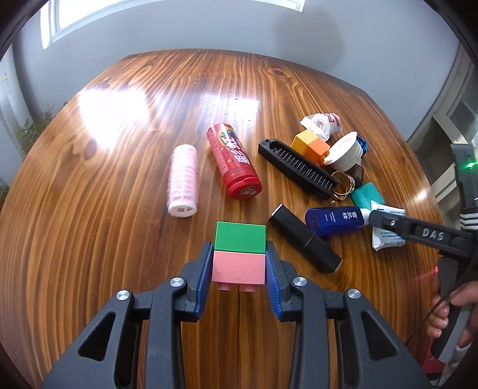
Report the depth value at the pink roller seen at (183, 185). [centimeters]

15.7 cm

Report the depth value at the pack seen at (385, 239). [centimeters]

16.0 cm

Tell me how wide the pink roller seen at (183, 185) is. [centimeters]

2.9 cm

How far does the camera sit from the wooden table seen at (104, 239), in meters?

0.144 m

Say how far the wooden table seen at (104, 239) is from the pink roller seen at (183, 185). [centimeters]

9.9 cm

